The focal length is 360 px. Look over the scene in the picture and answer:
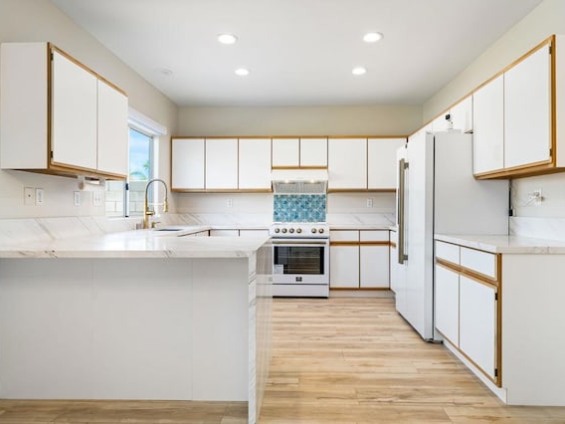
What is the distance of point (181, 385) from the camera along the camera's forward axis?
2.02m

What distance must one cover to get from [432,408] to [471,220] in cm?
151

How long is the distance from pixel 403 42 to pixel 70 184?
297 centimetres

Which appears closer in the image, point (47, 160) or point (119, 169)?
point (47, 160)

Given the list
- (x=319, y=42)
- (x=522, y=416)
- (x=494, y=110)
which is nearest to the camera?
(x=522, y=416)

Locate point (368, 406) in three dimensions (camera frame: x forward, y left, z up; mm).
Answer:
(1990, -482, -1085)

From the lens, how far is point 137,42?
3191mm

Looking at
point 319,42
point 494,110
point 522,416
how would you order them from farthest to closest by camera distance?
point 319,42
point 494,110
point 522,416

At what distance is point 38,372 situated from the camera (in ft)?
6.77

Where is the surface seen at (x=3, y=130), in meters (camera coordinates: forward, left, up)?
(2.12, 1.59, 0.46)

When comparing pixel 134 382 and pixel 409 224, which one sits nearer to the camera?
pixel 134 382

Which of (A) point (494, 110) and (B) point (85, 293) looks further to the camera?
(A) point (494, 110)

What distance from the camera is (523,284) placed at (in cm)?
197

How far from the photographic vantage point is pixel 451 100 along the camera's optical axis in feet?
13.2

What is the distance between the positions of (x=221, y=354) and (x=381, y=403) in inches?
37.3

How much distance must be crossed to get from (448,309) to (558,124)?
144 cm

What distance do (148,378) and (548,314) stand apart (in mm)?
2258

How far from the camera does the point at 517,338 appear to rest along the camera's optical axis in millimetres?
1976

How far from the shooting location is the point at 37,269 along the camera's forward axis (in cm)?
205

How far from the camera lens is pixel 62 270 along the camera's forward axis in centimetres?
205

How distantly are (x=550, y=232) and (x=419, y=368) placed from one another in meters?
1.28

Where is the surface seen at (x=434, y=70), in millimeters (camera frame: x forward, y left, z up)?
(3728, -1600, 1493)

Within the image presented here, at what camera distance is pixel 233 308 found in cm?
197
